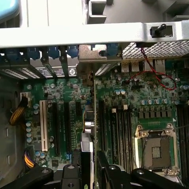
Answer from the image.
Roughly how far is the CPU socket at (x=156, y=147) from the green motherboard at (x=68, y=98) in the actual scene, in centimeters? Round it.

18 centimeters

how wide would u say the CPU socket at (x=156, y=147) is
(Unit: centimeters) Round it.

8 centimeters

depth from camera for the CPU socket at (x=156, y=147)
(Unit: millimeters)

277 millimeters

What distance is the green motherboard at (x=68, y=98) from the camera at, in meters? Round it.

0.28 meters

